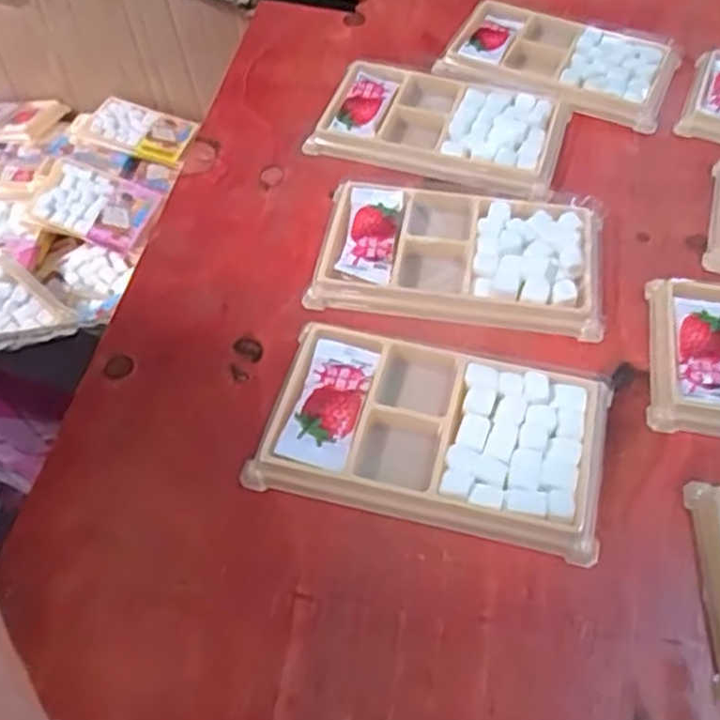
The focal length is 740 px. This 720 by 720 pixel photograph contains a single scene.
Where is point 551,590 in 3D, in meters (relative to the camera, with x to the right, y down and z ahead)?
(0.069, 0.083, 0.271)

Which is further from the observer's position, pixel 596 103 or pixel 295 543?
pixel 596 103

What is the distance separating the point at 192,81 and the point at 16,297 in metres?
0.275

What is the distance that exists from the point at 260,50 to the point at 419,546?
13.83 inches

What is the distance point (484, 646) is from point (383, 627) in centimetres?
3.6

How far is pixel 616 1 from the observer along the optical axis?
501 millimetres

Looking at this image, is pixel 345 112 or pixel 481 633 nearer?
pixel 481 633

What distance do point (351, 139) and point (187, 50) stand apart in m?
0.374

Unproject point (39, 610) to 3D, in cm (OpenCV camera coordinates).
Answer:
(-11.1, 8.7, 27.9)

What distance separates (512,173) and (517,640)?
227 millimetres

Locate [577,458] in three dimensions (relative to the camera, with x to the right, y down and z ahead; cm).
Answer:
(8.5, 3.8, 28.9)

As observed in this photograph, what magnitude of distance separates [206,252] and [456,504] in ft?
0.593

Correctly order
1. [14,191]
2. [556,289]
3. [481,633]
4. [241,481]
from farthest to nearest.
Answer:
[14,191], [556,289], [241,481], [481,633]

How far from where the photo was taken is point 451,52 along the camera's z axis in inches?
17.33

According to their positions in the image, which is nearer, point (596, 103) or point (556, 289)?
point (556, 289)

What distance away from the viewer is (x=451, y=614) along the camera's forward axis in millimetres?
269

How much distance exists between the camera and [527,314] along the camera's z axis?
33.2 centimetres

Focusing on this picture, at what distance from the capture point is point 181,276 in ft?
1.198

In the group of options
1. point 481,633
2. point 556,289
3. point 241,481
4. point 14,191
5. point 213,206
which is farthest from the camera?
point 14,191

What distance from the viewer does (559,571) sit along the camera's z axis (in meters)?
0.278

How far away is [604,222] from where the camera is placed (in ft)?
1.199

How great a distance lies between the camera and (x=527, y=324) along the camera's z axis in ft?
1.100

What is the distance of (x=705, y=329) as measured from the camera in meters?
0.320
